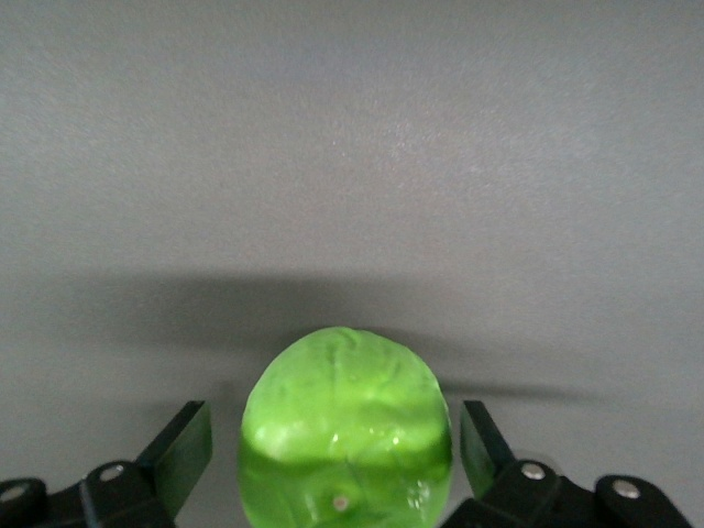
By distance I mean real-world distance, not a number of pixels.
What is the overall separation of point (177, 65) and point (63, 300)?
0.099 m

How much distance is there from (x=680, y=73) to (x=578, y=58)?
35 mm

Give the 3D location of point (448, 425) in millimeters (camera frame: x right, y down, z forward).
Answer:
(27, 46, 123)

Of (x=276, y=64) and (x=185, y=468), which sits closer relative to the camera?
(x=185, y=468)

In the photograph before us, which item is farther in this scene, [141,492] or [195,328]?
[195,328]

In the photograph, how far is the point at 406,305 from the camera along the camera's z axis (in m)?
0.158

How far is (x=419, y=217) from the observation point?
0.508 feet

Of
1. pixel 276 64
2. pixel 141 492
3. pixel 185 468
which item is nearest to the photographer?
pixel 141 492

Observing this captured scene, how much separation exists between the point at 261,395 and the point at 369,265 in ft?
0.198

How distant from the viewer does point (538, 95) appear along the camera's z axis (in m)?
0.149

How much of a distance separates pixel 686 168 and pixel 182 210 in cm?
18.3

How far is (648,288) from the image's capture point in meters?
0.155

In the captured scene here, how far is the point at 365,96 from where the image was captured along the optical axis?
151 mm

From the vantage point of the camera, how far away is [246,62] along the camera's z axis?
0.495 feet

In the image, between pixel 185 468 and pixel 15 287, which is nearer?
pixel 185 468

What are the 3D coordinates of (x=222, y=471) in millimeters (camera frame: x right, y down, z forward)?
(-53, 82, 169)

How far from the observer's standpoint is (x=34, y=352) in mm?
165

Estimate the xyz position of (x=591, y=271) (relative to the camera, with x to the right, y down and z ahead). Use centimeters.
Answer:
(8.7, 0.2, 15.5)

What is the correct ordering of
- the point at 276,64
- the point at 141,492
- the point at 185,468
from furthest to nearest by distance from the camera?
the point at 276,64
the point at 185,468
the point at 141,492

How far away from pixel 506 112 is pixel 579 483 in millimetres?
144

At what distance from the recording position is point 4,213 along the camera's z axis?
0.524 feet

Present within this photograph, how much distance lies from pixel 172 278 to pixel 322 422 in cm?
8.7

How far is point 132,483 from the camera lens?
10.2 centimetres
